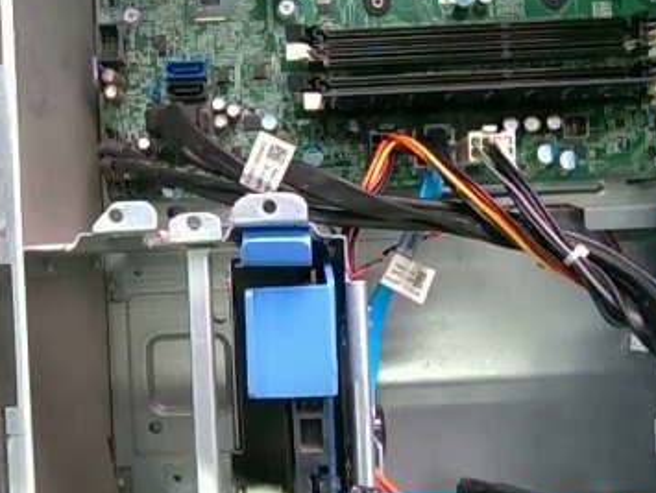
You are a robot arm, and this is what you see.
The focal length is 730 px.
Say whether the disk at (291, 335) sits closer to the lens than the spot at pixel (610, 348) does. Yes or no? Yes
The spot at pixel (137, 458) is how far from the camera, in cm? The spot at pixel (137, 458) sits about 32 cm away.
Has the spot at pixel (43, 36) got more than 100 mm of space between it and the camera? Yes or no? Yes
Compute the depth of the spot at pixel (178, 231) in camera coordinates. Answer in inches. 7 in or so.
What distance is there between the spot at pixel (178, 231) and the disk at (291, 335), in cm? Somewhere around 4 cm.
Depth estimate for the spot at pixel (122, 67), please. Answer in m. Its depth is about 0.31 m.
